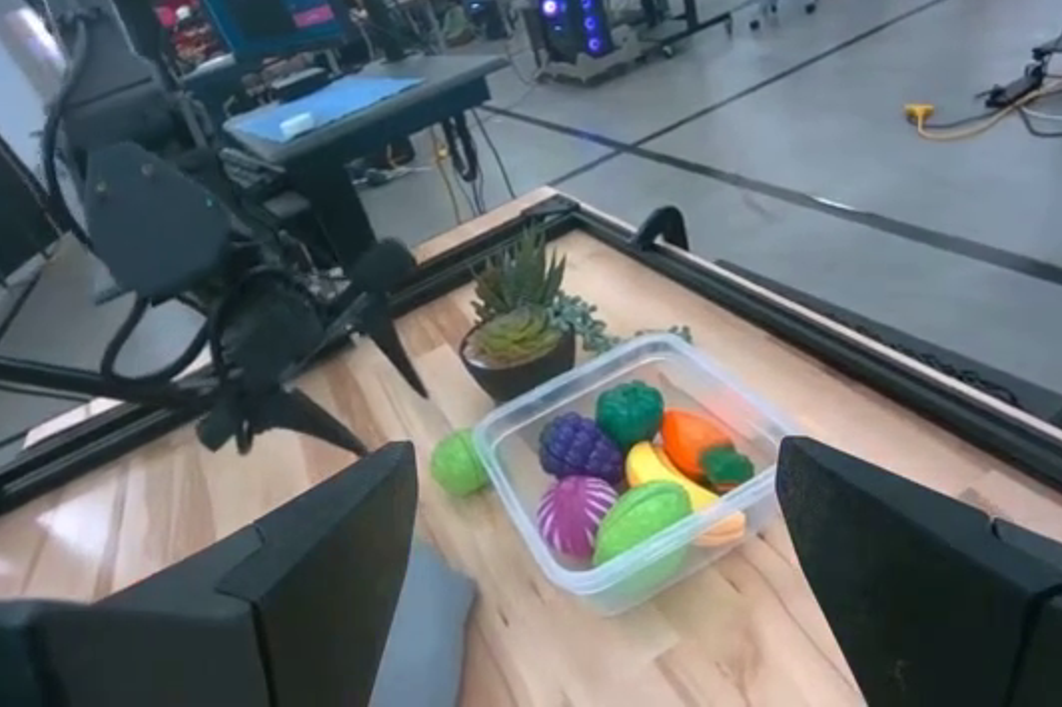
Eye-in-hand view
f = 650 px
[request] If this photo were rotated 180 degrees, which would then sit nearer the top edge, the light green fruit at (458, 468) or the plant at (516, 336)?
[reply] The light green fruit.
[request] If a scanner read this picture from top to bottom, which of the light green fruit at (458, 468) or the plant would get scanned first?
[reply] The plant.
